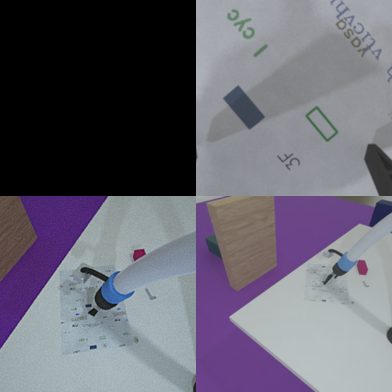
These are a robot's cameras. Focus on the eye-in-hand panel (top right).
| the point at (245, 71) distance to camera | 0.14 m |
| the point at (267, 55) distance to camera | 0.14 m |
| the point at (232, 78) distance to camera | 0.13 m |
